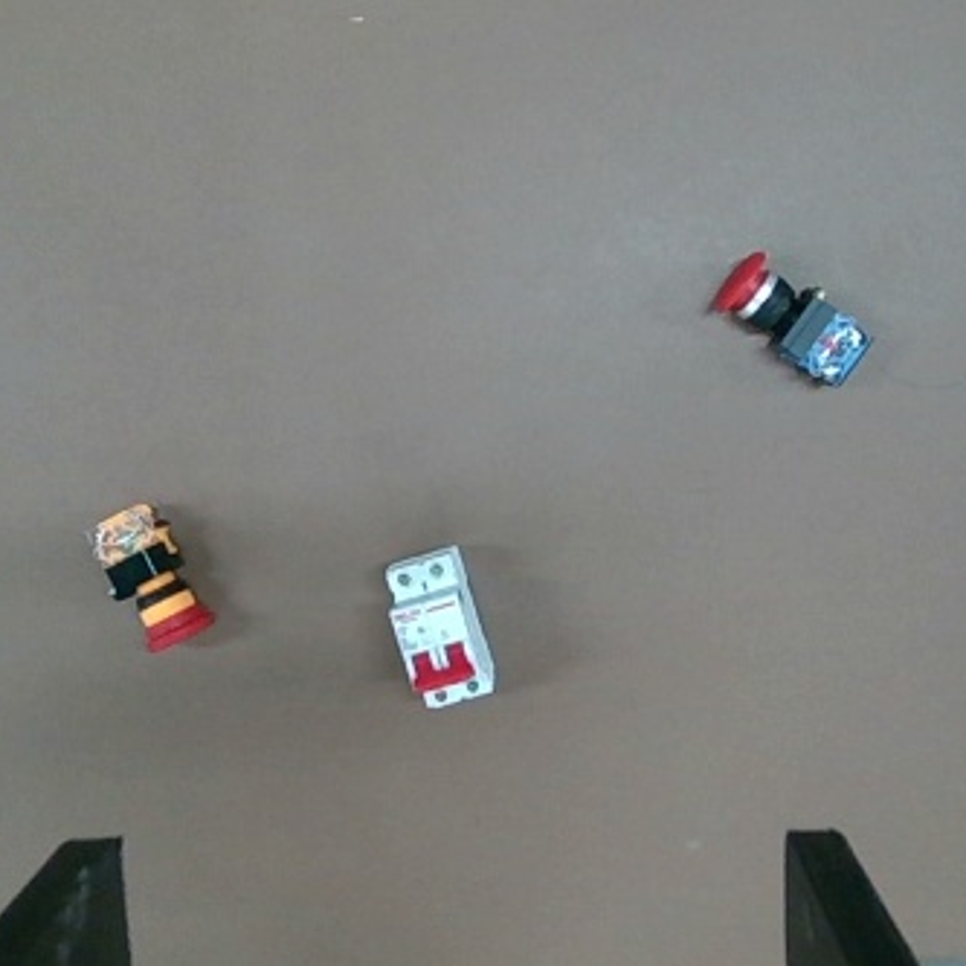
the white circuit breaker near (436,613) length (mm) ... 76
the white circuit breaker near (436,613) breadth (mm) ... 41
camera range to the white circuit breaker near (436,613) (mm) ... 564
